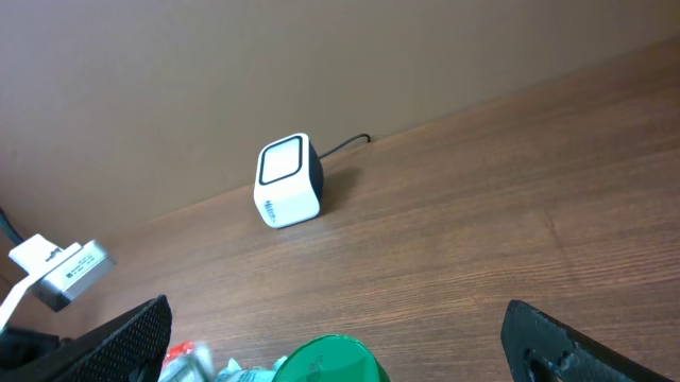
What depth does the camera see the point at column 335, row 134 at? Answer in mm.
619 millimeters

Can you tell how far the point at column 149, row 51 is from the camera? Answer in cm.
58.1 centimeters

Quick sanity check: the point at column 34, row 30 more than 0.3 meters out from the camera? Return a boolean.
True

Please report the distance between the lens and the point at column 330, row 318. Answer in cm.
32.2 centimeters

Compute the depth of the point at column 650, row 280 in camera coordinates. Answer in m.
0.230 meters

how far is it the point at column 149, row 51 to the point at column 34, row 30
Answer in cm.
20.6 centimeters

